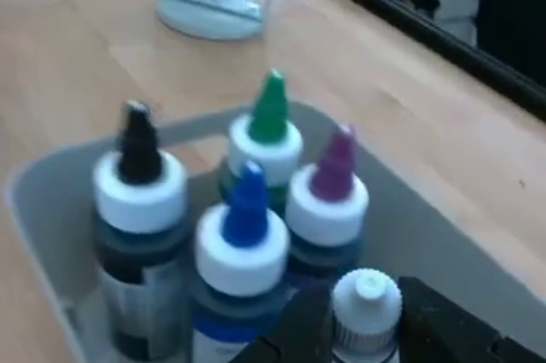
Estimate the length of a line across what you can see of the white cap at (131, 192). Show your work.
True size ≈ 2.8 cm
Opposite edges: (94, 192), (186, 192)
Apparent size = 186 - 94 = 92 px
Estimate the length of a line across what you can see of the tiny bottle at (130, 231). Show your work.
True size ≈ 3.1 cm
Opposite edges: (92, 231), (188, 231)
Apparent size = 188 - 92 = 96 px
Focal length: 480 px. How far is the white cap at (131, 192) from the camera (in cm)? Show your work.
Distance from the camera = focal length * true size / apparent size = 480 * 2.8 / 92 = 14.6 cm
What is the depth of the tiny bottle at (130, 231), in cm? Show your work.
Distance from the camera = focal length * true size / apparent size = 480 * 3.1 / 96 = 15.5 cm
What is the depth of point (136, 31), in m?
0.416
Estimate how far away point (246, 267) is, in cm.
13.7
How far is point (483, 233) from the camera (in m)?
0.311
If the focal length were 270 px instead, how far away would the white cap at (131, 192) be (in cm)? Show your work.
Distance from the camera = focal length * true size / apparent size = 270 * 2.8 / 92 = 8.2 cm
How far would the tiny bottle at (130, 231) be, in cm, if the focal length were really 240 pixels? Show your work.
Distance from the camera = focal length * true size / apparent size = 240 * 3.1 / 96 = 7.8 cm
